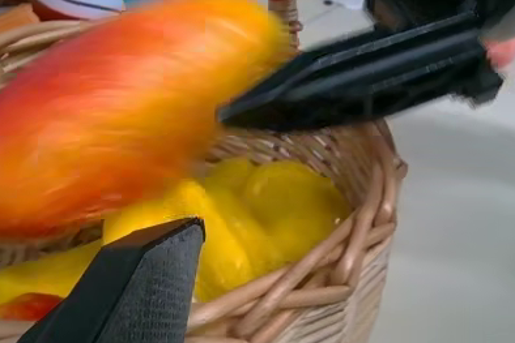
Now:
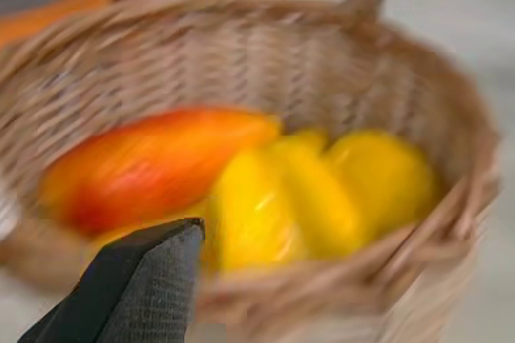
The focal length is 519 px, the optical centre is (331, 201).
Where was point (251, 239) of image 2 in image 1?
hidden
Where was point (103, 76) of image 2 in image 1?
hidden
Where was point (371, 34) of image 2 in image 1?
hidden
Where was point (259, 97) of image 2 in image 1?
hidden
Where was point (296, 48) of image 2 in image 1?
hidden
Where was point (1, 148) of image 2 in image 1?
out of view
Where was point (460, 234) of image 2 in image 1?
[344, 272]
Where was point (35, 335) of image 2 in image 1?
on the gripper
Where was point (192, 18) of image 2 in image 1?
hidden
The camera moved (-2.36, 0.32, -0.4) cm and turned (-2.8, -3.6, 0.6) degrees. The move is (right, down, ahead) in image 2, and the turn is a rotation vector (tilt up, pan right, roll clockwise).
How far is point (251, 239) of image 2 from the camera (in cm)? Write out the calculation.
Match in image 1: hidden, so can't triangulate
Depth by eye ≈ 17.8 cm
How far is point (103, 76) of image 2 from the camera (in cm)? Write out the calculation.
Match in image 1: hidden, so can't triangulate
Depth by eye ≈ 23.7 cm
